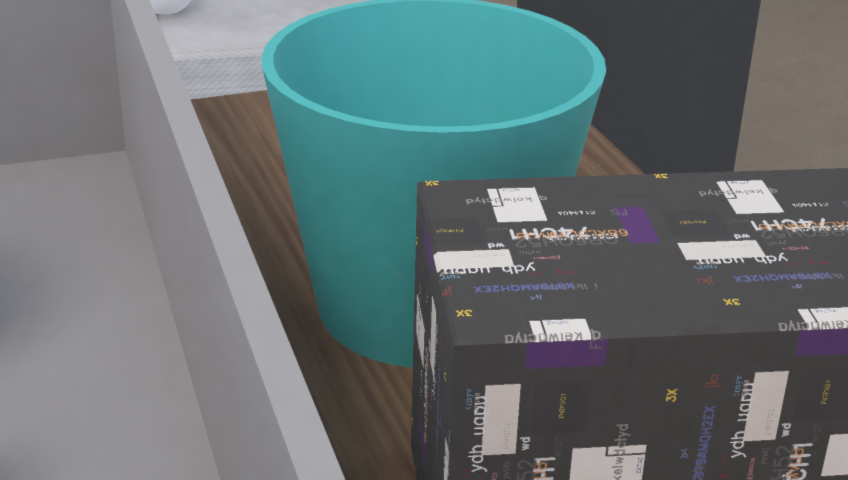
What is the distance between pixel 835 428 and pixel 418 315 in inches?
3.63

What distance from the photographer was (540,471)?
254mm

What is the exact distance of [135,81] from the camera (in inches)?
14.99

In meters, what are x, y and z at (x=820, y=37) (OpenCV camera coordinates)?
(0.888, -0.453, 2.977)

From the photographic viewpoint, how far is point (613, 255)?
0.263 metres

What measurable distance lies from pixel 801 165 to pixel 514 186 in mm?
2247

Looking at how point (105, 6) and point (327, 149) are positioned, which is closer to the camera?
point (327, 149)

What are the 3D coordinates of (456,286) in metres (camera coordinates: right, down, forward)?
(0.006, 0.009, 0.252)

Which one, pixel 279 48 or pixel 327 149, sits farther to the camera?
pixel 279 48

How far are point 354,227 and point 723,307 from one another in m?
0.111

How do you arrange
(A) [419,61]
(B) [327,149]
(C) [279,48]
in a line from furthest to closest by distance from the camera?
1. (A) [419,61]
2. (C) [279,48]
3. (B) [327,149]

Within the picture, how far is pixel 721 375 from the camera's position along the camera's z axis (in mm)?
247

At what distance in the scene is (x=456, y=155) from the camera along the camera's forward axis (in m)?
0.310

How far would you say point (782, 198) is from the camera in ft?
0.937

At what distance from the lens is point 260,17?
4.532 ft

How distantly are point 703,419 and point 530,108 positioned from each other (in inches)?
5.72

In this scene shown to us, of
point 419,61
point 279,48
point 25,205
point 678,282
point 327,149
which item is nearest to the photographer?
point 678,282

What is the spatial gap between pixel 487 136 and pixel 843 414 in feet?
0.335

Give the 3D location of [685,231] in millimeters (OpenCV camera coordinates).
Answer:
(54, -2, 272)

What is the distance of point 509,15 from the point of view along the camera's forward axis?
1.228ft

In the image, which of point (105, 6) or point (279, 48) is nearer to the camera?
point (279, 48)

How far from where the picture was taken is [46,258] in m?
0.393
